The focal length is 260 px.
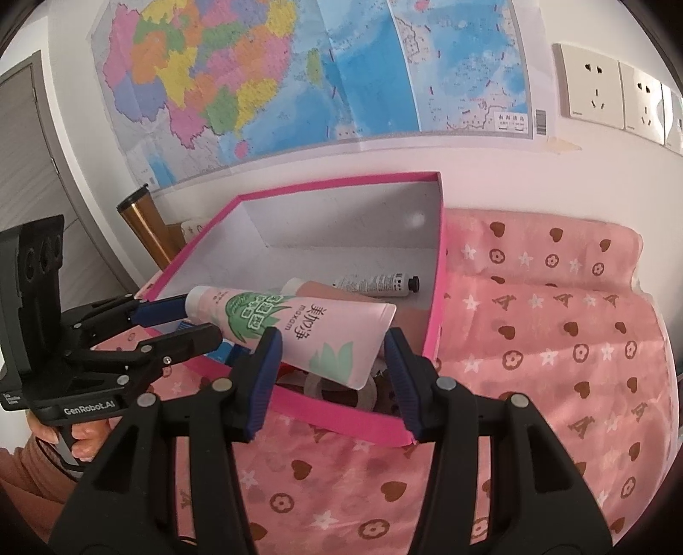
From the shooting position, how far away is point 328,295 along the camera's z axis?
0.268 metres

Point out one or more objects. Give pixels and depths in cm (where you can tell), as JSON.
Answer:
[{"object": "map", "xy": [299, 73], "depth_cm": 25.4}, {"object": "box", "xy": [342, 184], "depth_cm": 29.9}, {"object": "copper flask", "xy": [145, 226], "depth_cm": 43.7}, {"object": "pink patterned cloth", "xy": [555, 342]}]

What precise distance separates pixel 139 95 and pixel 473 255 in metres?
0.702

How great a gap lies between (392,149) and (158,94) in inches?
18.36

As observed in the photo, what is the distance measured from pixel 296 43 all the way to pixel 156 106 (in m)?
0.353

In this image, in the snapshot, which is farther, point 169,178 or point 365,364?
point 169,178

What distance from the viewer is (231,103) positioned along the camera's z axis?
1.042 ft

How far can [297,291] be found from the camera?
0.284 meters

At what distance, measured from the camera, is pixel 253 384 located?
76 mm

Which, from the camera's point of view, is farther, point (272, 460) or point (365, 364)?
point (272, 460)

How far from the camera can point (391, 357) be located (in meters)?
0.103

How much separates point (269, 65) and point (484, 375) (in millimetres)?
416

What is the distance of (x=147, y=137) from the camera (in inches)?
17.52

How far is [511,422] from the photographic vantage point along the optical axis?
0.052 meters

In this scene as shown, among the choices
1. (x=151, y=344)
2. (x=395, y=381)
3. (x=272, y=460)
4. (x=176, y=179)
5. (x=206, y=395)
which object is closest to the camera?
(x=206, y=395)

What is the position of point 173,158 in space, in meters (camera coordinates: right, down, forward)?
(-0.341, -0.236, 0.456)

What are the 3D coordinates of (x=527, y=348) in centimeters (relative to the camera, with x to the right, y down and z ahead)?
(17.9, 7.4, 18.2)

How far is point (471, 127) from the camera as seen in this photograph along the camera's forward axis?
221 millimetres
